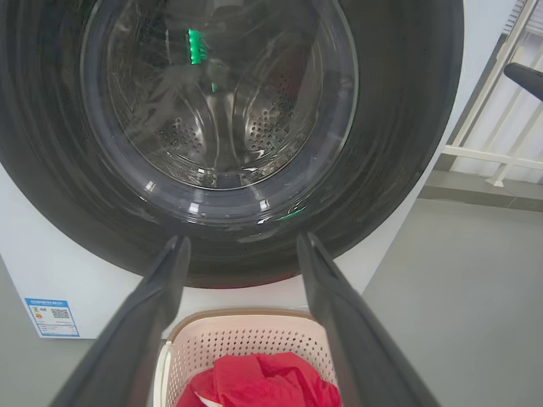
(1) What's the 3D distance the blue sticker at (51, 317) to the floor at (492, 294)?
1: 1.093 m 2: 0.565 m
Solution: 1
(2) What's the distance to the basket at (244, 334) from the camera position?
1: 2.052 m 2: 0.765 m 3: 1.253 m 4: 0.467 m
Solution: 4
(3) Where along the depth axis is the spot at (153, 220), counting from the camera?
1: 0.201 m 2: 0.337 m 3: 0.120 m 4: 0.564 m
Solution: 2
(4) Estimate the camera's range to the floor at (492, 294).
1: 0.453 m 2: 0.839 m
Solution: 2
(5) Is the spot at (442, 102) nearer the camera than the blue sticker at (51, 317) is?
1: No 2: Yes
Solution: 2
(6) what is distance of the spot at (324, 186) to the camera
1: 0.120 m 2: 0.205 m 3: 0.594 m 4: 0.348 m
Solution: 4
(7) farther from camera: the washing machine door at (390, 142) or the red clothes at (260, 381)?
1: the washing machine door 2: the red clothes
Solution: 2
